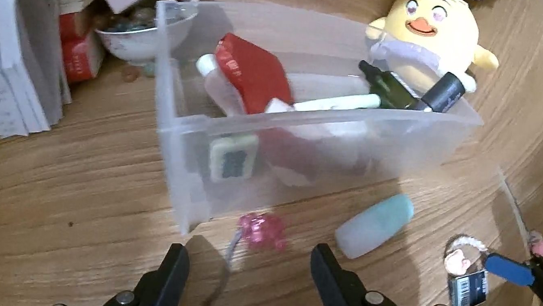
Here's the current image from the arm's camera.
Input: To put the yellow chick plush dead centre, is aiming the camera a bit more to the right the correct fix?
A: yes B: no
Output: A: yes
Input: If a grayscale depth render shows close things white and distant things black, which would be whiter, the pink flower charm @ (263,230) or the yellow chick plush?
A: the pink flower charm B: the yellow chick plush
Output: A: the pink flower charm
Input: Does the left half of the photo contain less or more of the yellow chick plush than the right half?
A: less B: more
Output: A: less
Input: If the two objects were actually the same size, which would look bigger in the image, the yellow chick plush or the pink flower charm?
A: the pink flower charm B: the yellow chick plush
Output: A: the pink flower charm
